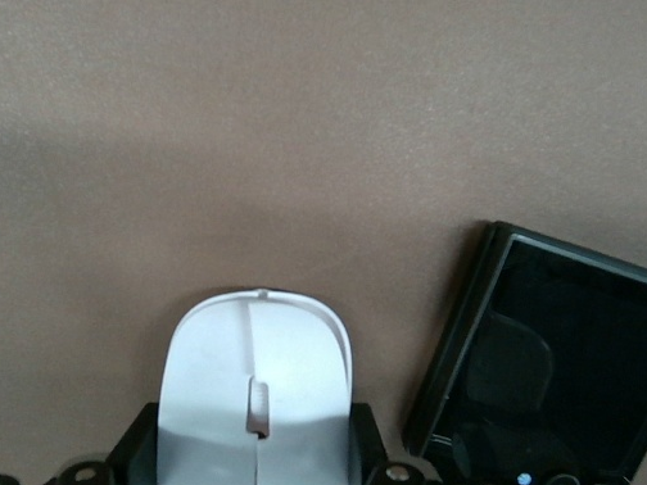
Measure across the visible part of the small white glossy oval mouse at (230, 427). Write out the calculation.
True span ≈ 5.5 cm
Endpoints: (158, 427), (349, 427)
Span in the image = 349 − 158 = 191 px
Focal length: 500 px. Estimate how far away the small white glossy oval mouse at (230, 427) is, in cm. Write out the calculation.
Distance = focal length × true span ÷ span in the image = 500 × 5.5 ÷ 191 = 14.4 cm
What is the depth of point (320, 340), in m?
0.142
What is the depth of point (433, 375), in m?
0.153
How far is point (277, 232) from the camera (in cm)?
14.9
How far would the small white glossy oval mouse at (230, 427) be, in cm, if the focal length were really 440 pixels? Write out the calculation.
Distance = focal length × true span ÷ span in the image = 440 × 5.5 ÷ 191 = 12.7 cm
